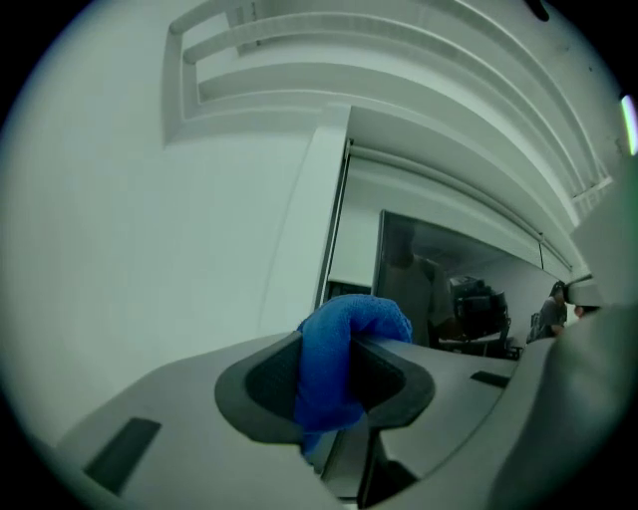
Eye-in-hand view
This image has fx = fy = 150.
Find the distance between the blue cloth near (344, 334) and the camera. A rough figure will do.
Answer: I'd estimate 0.09 m.
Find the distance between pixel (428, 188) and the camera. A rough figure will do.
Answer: I'd estimate 0.59 m.
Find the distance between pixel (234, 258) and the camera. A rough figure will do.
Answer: I'd estimate 0.33 m.
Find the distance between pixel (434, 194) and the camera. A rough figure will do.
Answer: I'd estimate 0.58 m.
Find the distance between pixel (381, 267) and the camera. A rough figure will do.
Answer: I'd estimate 0.13 m.
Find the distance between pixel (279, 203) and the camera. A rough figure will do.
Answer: I'd estimate 0.36 m.
